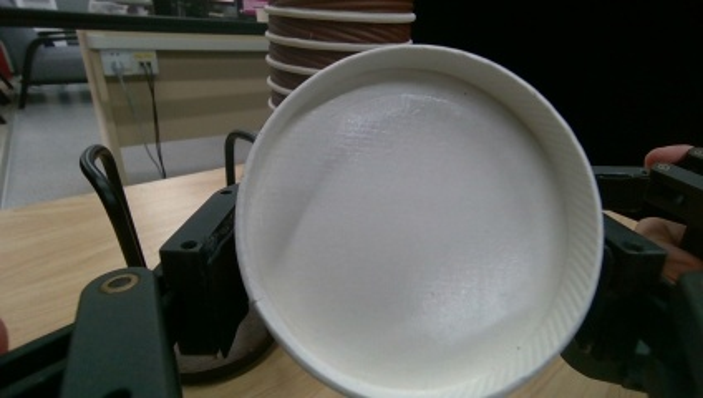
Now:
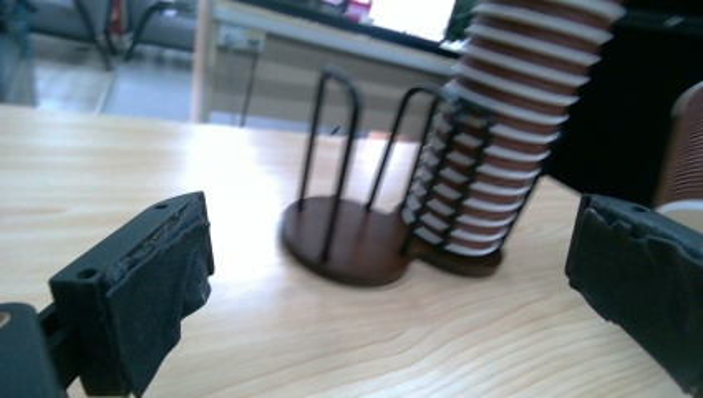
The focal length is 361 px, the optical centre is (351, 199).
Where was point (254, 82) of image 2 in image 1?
[157, 106]
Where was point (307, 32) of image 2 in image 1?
[202, 40]
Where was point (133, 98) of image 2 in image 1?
[38, 148]
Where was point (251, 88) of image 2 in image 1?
[156, 114]
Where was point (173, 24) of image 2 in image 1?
[67, 55]
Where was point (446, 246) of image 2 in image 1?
hidden
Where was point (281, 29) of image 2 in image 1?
[171, 43]
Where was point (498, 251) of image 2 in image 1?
hidden
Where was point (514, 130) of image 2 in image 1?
hidden
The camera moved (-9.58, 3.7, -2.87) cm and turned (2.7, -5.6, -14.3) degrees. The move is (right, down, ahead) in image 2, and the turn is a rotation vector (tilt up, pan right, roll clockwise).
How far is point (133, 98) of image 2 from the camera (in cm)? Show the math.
In image 1: (38, 148)
Lens distortion: small
With the camera's turn undone = (38, 148) rotated by (-2.7, 5.6, 14.3) degrees = (115, 103)
Shift in x = 115 - 133 = -18 px
Pixels from centre = 115 - 351 = -236 px
Depth = (focal length × move right - pixels from centre × move ahead) / shift = (361 × (-9.58) - (-236) × (-2.87)) / (-18) = (-3458.38 - 677.32) / (-18) = -4135.7 / (-18) = 229.8 cm
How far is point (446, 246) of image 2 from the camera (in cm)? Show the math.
In image 1: hidden, so can't triangulate
Depth by eye ≈ 29.0 cm
